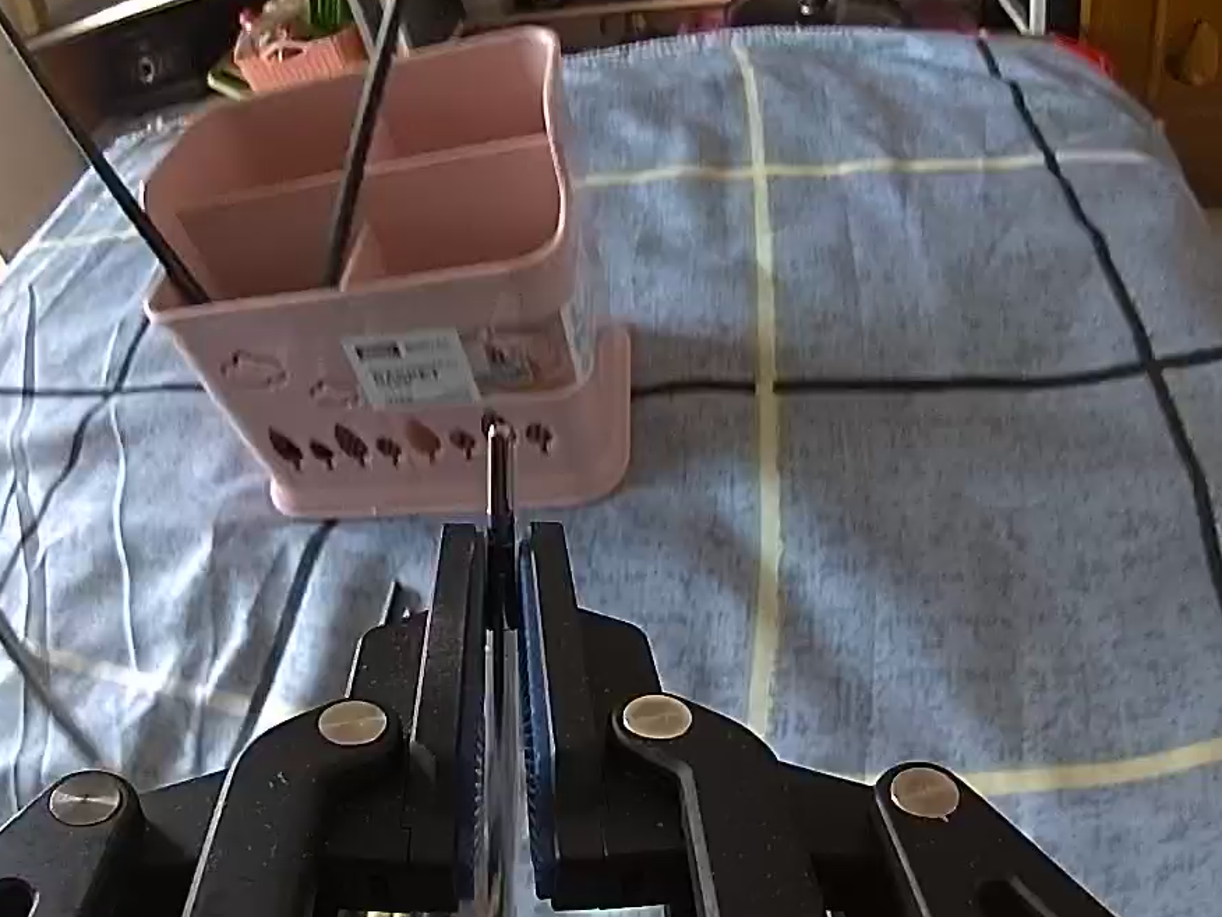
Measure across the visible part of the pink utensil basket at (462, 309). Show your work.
Actual size ≈ 17.1 cm
Edges: (329, 80), (432, 514)
Size in the image = √((432 − 329)² + (514 − 80)²) = 446 px
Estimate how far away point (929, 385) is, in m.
0.30
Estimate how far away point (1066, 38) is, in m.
1.11
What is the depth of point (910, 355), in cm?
31.1
